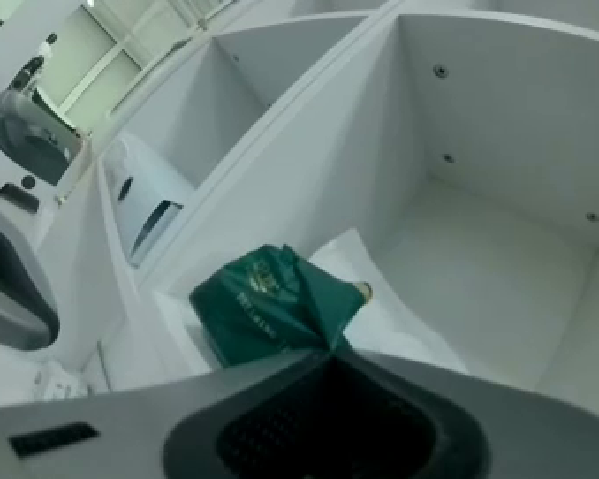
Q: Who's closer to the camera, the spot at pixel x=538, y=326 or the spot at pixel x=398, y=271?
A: The spot at pixel x=538, y=326.
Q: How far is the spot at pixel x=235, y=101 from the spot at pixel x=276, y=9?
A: 23.0 centimeters.
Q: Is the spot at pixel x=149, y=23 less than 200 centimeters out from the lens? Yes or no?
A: No.
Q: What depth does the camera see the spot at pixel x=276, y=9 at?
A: 46.9 centimeters.
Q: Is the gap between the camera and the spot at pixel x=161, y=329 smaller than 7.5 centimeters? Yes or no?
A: No.
